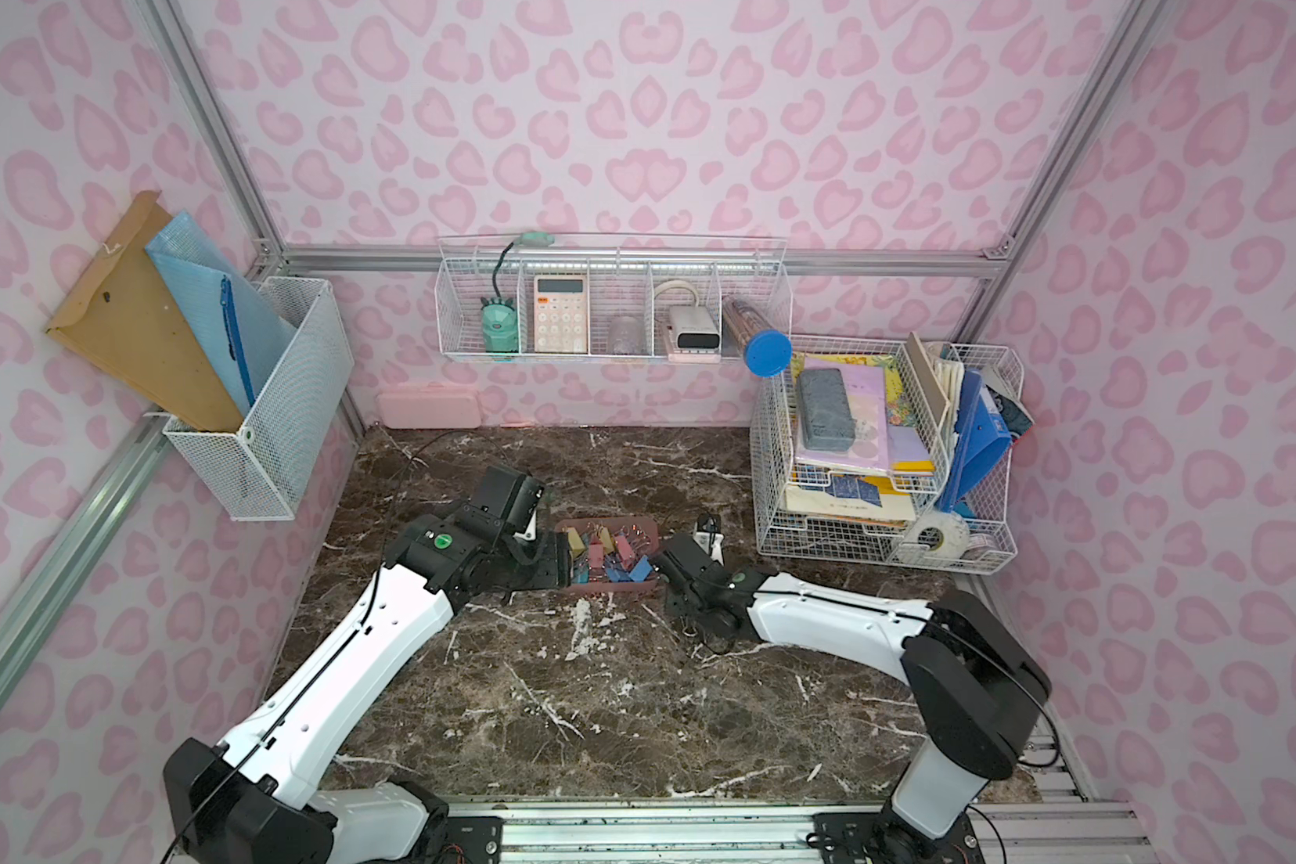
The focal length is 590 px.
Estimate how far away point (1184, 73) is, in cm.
69.9
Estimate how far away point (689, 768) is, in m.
0.81
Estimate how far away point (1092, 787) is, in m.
0.83
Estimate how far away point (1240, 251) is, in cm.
64.9
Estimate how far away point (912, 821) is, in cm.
62.9
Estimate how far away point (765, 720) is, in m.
0.85
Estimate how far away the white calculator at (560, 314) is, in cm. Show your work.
Edges: (560, 274), (560, 354)
Actual size: about 12.9 cm
Size in the image = 354 - 274 = 80 px
Depth = focal length * actual size / size in the image = 590 * 12.9 / 80 = 95.1 cm
